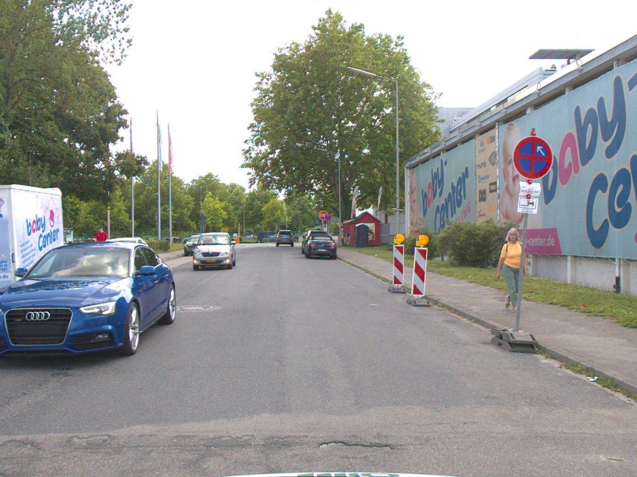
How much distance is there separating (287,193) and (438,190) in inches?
1163

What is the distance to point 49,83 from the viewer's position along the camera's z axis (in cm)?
3621

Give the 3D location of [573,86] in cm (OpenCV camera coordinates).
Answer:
(978, -554, 2468)

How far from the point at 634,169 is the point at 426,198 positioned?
28.6m

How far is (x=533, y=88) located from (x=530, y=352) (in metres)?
21.2

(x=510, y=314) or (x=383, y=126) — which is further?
(x=383, y=126)

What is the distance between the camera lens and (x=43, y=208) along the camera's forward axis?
14153mm

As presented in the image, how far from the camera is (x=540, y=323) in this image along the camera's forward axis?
34.8 ft

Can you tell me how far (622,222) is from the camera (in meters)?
20.8

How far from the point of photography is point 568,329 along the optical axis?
10024 millimetres

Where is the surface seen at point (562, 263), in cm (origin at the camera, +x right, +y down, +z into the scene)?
(987, 97, 2610)

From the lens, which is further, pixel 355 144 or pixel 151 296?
pixel 355 144

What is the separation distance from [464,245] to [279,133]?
35.8 meters

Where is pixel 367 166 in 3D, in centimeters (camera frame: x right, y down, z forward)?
(467, -657, 6147)

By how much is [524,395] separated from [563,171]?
67.7 ft

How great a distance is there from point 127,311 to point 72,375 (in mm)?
1198

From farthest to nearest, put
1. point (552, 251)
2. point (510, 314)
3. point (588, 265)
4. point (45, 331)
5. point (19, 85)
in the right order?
1. point (19, 85)
2. point (552, 251)
3. point (588, 265)
4. point (510, 314)
5. point (45, 331)

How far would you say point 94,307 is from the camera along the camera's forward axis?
787 cm

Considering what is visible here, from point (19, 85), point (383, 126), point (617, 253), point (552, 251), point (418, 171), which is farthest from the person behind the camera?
point (383, 126)

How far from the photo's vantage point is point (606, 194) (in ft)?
71.5

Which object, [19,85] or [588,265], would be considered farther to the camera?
[19,85]

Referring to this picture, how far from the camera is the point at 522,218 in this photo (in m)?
29.4

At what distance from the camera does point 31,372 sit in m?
7.35
